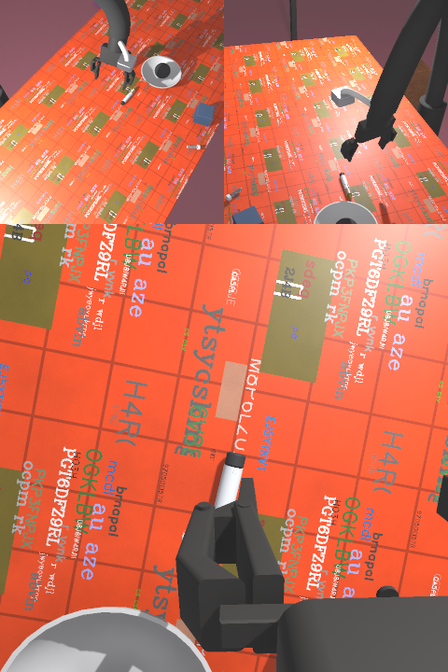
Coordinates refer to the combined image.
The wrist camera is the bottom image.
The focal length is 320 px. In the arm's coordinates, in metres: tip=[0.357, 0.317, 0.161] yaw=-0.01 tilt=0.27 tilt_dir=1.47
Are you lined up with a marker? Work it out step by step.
Marker: at (230, 479)
Going straight down, the gripper lands at: (307, 477)
Error right in the image: about -0.056 m
Error up in the image: about 0.001 m
Image right, in the arm's axes = (cos(yaw), sin(yaw)) = (cos(-0.01), sin(-0.01)) = (1.000, -0.010)
Image up, in the arm's axes = (-sin(yaw), cos(yaw)) = (0.010, 1.000)
Move = error right * image right + error up * image up = -0.056 * (1.000, -0.010) + 0.001 * (0.010, 1.000) = (-0.056, 0.002) m
Target = tip + move = (0.357, 0.317) + (-0.056, 0.002) = (0.301, 0.319) m
Distance to move = sqrt((-0.056)^2 + 0.002^2) = 0.056 m
Lined up (within 0.02 m)? 0.056 >= 0.02, so no
